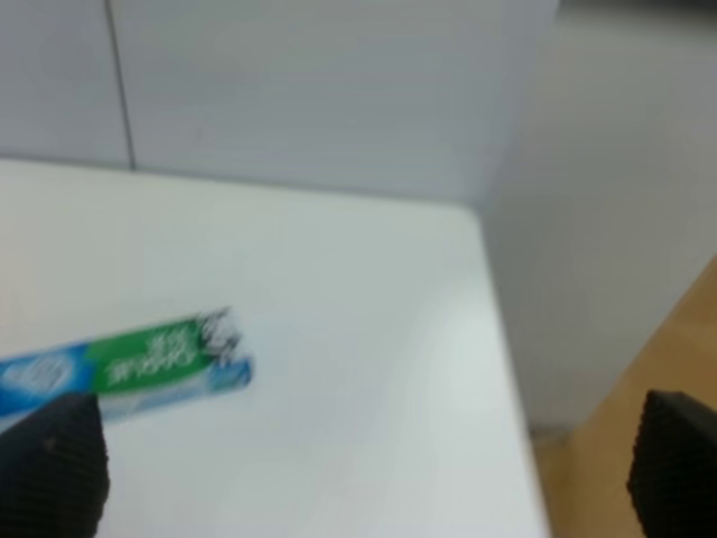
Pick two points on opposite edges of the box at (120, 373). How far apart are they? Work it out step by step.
Physical size ≈ 6.4 cm
Opposite edges: (112, 336), (130, 413)
Size in pixels = √((130 − 112)² + (413 − 336)²) = 79 px
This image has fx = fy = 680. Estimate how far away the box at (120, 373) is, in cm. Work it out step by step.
Depth = focal length × physical size ÷ size in pixels = 680 × 6.4 ÷ 79 = 55.1 cm
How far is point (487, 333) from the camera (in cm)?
67.6
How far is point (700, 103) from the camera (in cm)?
73.0
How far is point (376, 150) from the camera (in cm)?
72.0
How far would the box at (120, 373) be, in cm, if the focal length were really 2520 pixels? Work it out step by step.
Depth = focal length × physical size ÷ size in pixels = 2520 × 6.4 ÷ 79 = 204.2 cm
